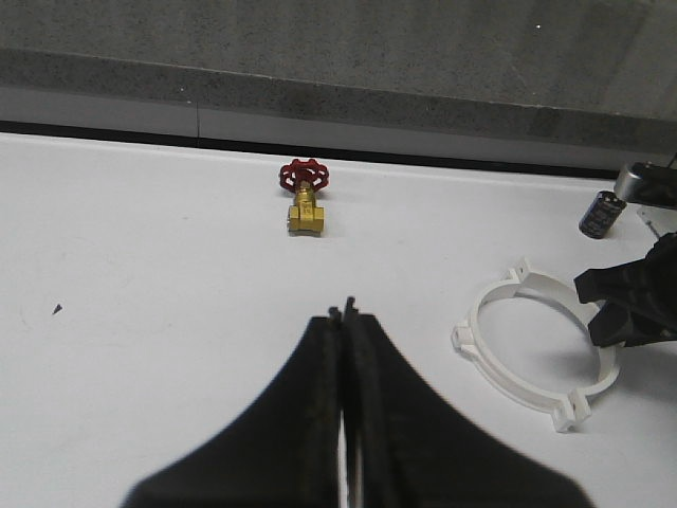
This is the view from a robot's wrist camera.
Input: Give the pixel coordinates of a black cylinder. Answer in JSON.
Output: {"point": [600, 212]}
